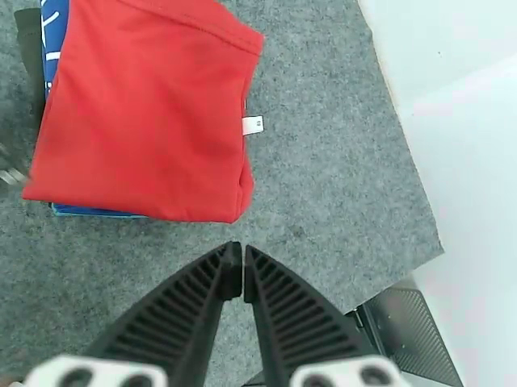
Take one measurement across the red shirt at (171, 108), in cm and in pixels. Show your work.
Physical span: about 13.9 cm
Endpoints: (45, 100), (244, 114)
Apparent span = sqrt((244 - 45)^2 + (114 - 100)^2) = 199 px
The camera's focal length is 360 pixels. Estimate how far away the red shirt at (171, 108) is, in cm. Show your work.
Depth = focal length * physical span / apparent span = 360 * 13.9 / 199 = 25.1 cm
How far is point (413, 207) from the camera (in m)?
0.470
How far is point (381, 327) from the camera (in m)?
1.210
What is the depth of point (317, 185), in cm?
40.4
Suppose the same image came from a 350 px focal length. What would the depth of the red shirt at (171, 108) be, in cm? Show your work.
Depth = focal length * physical span / apparent span = 350 * 13.9 / 199 = 24.4 cm
